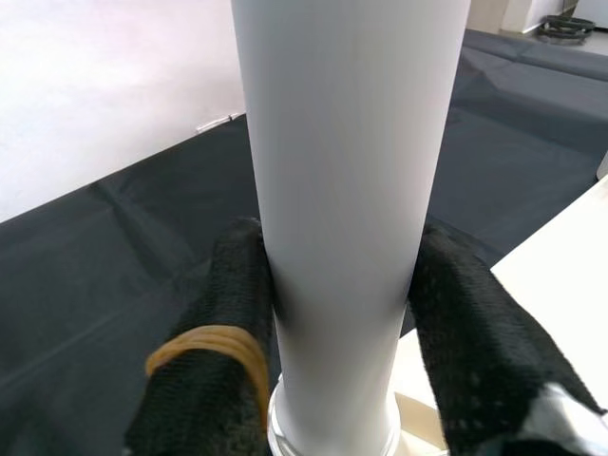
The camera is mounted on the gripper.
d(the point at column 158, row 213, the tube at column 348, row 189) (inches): 12
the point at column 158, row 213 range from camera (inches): 13
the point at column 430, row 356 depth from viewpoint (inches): 3
